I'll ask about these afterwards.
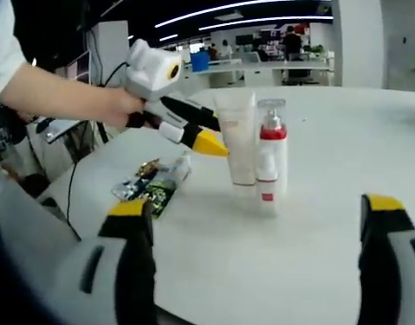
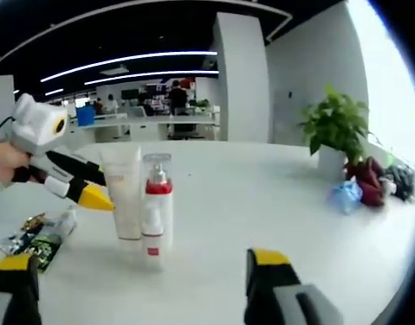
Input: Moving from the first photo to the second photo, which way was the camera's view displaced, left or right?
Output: right
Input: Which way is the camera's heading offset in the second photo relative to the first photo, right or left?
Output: right
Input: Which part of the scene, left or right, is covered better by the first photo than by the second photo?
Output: left
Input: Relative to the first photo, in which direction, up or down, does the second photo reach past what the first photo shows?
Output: up
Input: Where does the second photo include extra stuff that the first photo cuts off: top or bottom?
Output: top
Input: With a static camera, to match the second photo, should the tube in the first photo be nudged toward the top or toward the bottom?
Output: toward the bottom
